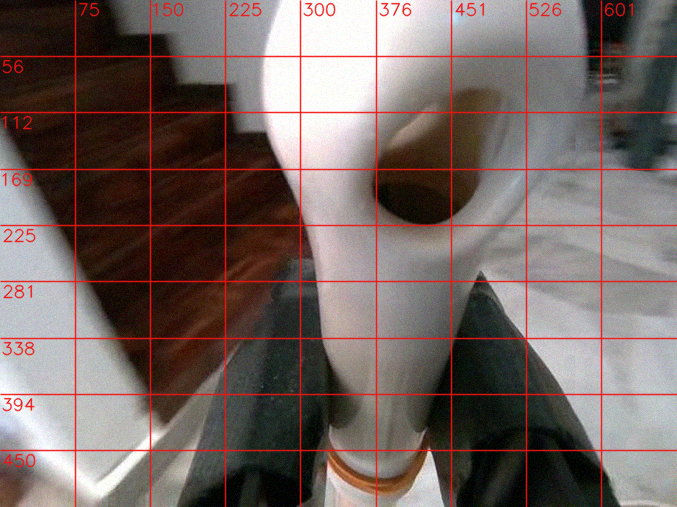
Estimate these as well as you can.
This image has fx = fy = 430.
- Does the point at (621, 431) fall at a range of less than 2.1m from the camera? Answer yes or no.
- Yes.
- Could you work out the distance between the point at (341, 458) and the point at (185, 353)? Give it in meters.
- ~0.922m.
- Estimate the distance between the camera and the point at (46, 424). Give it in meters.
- ~0.713m.
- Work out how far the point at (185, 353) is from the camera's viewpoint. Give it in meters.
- ~0.925m.
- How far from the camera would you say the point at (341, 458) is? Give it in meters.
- ~0.085m.
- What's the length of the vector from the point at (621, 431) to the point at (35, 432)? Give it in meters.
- ~1.111m.
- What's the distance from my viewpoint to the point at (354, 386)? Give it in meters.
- ~0.066m.
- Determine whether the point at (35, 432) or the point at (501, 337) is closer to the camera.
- The point at (501, 337).
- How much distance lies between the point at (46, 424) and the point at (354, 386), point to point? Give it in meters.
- ~0.855m.
